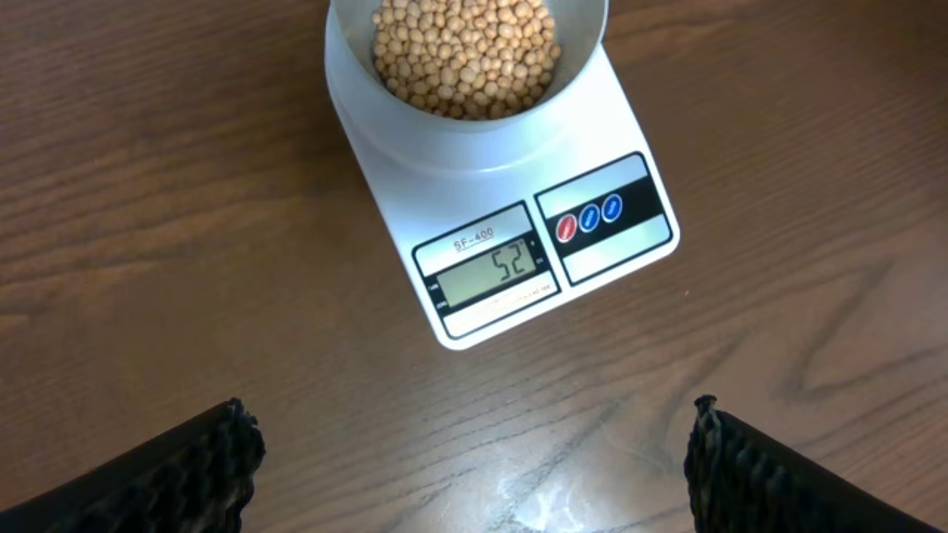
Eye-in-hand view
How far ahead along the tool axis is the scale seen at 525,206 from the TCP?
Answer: 18.1 centimeters
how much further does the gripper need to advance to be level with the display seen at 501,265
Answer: 16.6 centimeters
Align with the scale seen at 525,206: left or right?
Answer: right
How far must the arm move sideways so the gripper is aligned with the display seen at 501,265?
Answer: right 1.3 centimeters
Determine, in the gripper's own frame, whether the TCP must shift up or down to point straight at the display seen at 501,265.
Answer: down
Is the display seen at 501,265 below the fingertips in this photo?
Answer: no
